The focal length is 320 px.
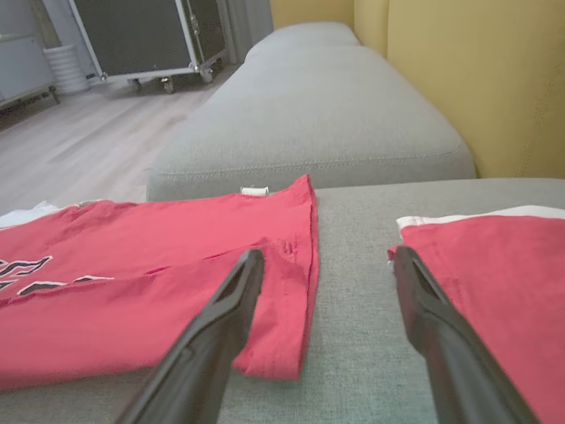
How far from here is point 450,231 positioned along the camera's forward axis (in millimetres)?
196

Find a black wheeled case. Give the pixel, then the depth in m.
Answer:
[135,16], 2.249 m

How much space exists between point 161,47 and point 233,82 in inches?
67.79

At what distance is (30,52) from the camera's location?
2427 millimetres

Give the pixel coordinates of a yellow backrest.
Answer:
[558,69]

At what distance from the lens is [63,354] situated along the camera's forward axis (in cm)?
18.7

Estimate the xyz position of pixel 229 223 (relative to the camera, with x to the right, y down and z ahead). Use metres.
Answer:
(-0.048, 0.011, 0.306)

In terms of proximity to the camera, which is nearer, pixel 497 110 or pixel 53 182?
pixel 497 110

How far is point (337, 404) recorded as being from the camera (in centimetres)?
15.1

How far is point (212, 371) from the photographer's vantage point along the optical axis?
0.07 m

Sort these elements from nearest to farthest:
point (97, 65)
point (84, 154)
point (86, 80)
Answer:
point (84, 154), point (97, 65), point (86, 80)

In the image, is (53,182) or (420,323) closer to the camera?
(420,323)

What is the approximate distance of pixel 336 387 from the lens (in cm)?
15.8

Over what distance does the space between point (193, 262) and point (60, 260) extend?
4.99 inches

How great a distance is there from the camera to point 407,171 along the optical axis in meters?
0.48

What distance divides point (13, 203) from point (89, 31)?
1563 mm

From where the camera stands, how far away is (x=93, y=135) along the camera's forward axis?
6.208 ft

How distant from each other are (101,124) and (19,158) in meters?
0.46

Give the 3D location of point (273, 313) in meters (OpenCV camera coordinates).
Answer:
(-0.005, 0.060, 0.188)
